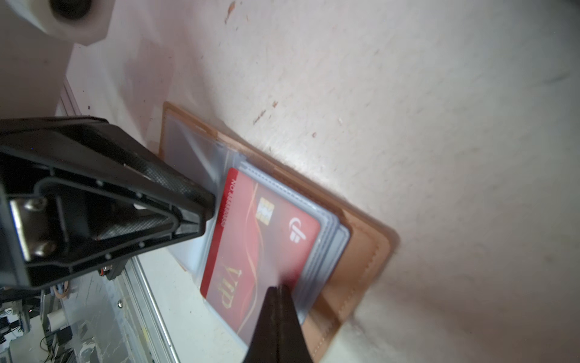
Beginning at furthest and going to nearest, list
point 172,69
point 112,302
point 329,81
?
point 112,302
point 172,69
point 329,81

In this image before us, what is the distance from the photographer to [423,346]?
0.076m

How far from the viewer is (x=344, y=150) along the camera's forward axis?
0.266 feet

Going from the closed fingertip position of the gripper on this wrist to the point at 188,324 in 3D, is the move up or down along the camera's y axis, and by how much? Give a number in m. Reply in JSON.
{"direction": "down", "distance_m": 0.066}

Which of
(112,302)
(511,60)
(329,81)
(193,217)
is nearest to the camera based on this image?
(511,60)

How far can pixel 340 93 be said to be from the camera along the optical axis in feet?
0.259

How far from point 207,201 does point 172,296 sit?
0.127 metres

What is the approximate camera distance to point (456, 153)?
0.063 meters

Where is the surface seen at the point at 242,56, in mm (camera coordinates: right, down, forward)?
(-19, -60, 104)

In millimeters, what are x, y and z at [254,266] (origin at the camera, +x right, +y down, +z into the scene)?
(-12, 40, 103)

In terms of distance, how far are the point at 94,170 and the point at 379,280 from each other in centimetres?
12.8

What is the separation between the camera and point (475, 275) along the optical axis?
0.212ft

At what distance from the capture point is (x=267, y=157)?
10.4 centimetres

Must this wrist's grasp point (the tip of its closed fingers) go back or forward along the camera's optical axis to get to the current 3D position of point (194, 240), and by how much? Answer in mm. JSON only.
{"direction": "forward", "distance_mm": 42}

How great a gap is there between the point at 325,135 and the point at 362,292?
6.3 centimetres

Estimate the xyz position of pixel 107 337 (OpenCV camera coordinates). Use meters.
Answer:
(-0.268, 0.228, 0.316)

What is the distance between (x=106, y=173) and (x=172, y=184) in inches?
1.19

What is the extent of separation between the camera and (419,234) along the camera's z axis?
0.072 metres

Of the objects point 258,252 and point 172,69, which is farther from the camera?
point 172,69

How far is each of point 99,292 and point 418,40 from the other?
0.455m

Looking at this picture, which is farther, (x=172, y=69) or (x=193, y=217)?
(x=172, y=69)

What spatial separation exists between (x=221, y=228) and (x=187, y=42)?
0.110 meters

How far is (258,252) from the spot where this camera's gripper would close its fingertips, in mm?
21

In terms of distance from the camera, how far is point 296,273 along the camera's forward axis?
9.1 cm

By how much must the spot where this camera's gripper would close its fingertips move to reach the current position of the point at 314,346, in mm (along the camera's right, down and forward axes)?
(18, 23, 2)

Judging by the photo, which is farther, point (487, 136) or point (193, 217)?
point (193, 217)

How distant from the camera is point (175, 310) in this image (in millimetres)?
187
